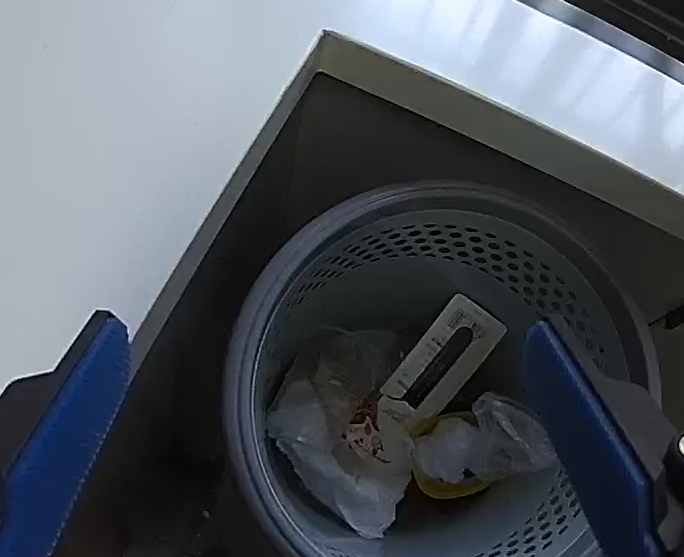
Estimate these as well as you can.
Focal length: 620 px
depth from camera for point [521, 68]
338 mm
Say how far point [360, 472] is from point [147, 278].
291 mm
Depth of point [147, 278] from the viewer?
261 mm
